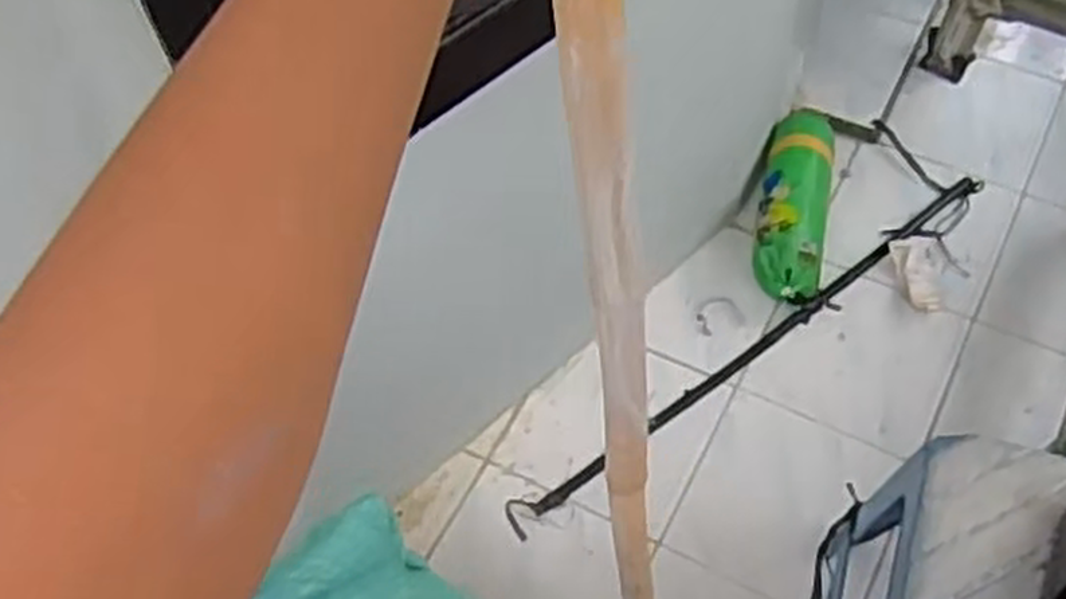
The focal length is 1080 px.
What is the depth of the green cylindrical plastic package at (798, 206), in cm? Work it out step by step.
Edges: (806, 109), (781, 300)
Actual span ≈ 34.2 cm
Span in the image = √((806 - 781)² + (300 - 109)²) = 193 px
Depth = focal length · actual span / span in the image = 1080 · 34.2 / 193 = 191.4 cm
